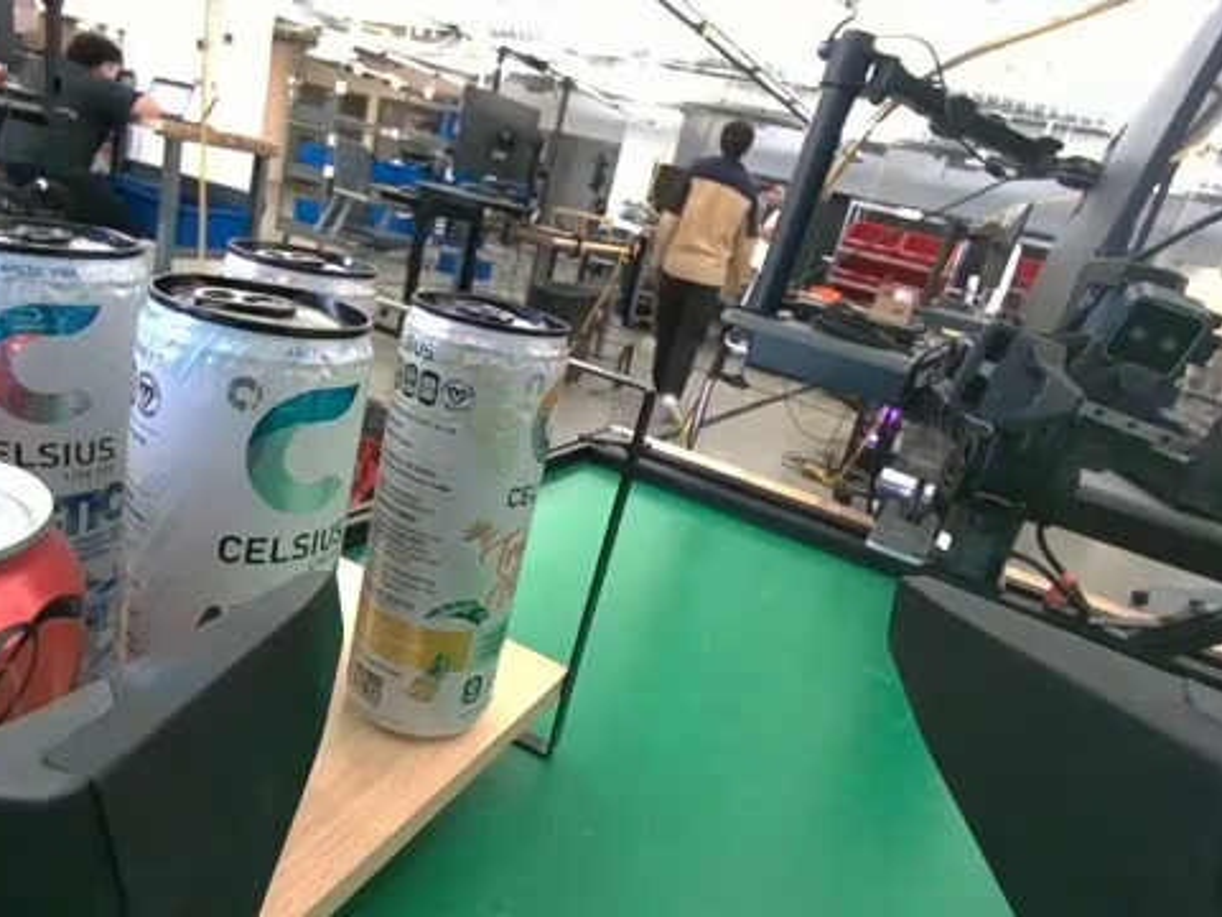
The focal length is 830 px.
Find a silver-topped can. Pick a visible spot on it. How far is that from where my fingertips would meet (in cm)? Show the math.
Where the fingertips would meet: pixel (620, 612), depth ≈ 11.0 cm
Silver-topped can: pixel (250, 347), depth ≈ 18.0 cm
Forward = object depth - fingertip depth = 18.0 - 11.0 = 7.0 cm
Right of the fingertips ≈ -7.4 cm
Down from the fingertips ≈ -4.5 cm
Distance = sqrt(forward^2 + right^2 + down^2) = sqrt(7.0^2 + (-7.4)^2 + (-4.5)^2) = 11.1 cm
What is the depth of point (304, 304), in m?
0.21
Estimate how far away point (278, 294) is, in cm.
21.6
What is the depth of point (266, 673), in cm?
8.3
